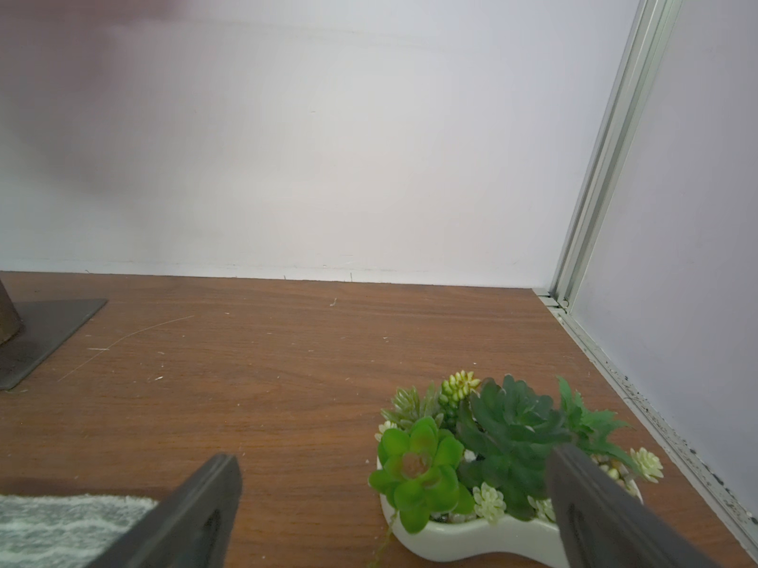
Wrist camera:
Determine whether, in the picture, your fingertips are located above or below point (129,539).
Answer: above
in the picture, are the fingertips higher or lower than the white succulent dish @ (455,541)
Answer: higher
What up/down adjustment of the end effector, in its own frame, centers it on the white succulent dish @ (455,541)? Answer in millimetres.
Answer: 101 down
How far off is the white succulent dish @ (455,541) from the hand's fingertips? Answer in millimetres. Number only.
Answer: 114
